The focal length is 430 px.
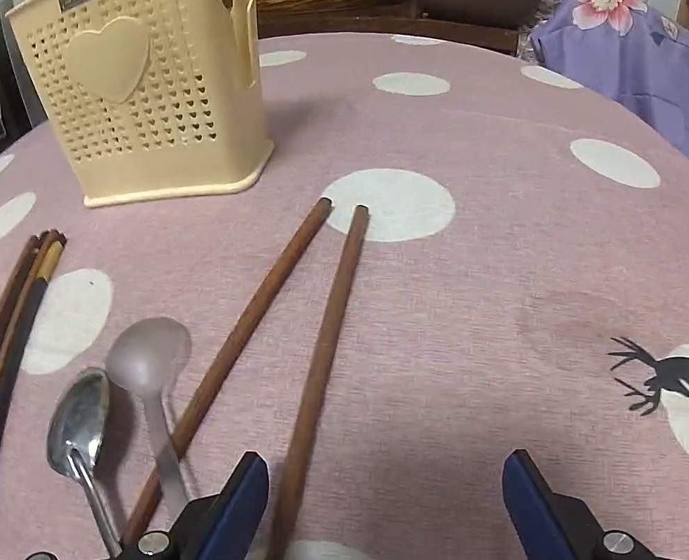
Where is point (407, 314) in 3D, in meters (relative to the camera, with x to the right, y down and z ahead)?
(0.026, 0.014, 0.172)

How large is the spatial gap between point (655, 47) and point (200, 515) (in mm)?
827

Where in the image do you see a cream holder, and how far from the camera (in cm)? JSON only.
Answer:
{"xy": [154, 70], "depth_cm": 19.4}

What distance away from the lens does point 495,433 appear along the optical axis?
0.132m

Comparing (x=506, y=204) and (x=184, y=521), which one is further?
(x=506, y=204)

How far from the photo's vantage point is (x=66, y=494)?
0.124m

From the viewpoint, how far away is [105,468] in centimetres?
13.2

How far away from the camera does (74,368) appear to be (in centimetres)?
16.6

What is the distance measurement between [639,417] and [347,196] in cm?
18.1

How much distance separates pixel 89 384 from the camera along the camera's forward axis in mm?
147

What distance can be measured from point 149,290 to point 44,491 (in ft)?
0.349

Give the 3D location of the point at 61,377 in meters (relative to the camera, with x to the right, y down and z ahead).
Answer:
(-0.132, 0.039, 0.163)

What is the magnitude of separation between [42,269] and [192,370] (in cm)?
14.0

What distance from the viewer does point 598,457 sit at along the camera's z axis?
0.393 ft

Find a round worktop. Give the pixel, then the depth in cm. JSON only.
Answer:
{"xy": [490, 126], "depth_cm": 29.8}

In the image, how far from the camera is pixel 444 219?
0.216 meters

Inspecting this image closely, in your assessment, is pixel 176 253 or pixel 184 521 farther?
pixel 176 253

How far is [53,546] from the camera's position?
10.8 cm

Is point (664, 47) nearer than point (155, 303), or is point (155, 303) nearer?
point (155, 303)
